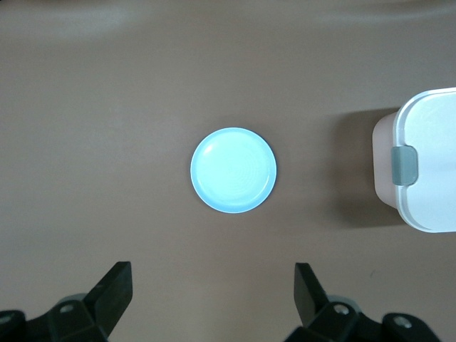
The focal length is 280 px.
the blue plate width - 0.186m.
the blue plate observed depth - 0.608m.
